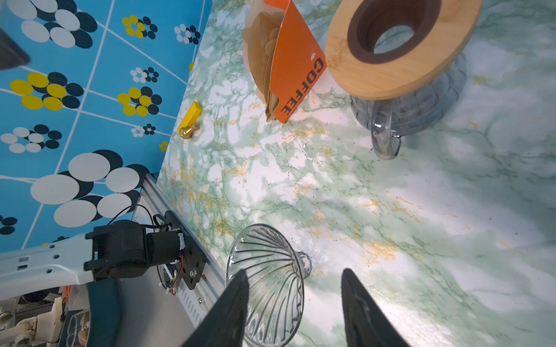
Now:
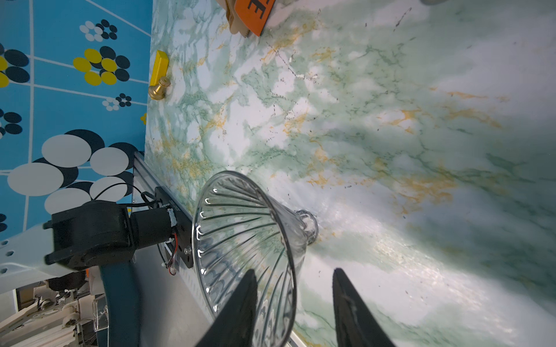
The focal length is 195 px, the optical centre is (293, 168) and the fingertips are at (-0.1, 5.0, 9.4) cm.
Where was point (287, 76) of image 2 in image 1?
[300, 156]
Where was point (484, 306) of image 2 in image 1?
[409, 327]
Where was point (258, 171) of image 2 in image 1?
[269, 216]
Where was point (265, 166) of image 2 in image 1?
[276, 214]
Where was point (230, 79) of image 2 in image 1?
[256, 143]
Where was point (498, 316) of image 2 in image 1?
[415, 333]
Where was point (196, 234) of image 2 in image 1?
[229, 261]
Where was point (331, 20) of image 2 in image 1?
[334, 132]
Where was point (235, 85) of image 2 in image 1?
[260, 149]
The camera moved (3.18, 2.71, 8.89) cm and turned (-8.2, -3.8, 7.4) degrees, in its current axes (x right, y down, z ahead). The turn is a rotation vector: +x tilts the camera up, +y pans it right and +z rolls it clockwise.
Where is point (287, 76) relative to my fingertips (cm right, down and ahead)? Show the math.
In image 1: (300, 156)
Lens distortion: small, but non-square pixels can throw off triangulation
Estimated depth: about 20.0 cm
Right of the camera: about -0.6 cm
Down from the camera: about -8.9 cm
From the fingertips = (right, down, depth) - fingertips = (-0.6, -8.9, 20.0) - (-0.1, 5.0, 9.4) = (-0.5, -13.9, 10.6) cm
Between the fingers? no
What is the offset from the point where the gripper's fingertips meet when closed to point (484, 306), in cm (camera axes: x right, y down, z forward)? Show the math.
In image 1: (409, 327)
Lens distortion: small
Corrected for the turn = (409, 327) rotated by (8.2, 3.8, -7.4) degrees = (432, 275)
Shift in x = 432 - 484 = -52 px
Pixels from centre = 432 - 293 = 139 px
Depth = (focal length * move right - pixels from centre * move ahead) / shift = (195 * 3.18 - 139 * 8.89) / (-52) = (620.1 - 1235.71) / (-52) = -615.61 / (-52) = 11.8 cm
Right of the camera: about 11.6 cm
Down from the camera: about 7.9 cm
From the fingertips = (right, down, depth) - fingertips = (11.6, 7.9, 11.8) - (-0.1, 5.0, 9.4) = (11.7, 2.9, 2.4) cm
Between the fingers? no
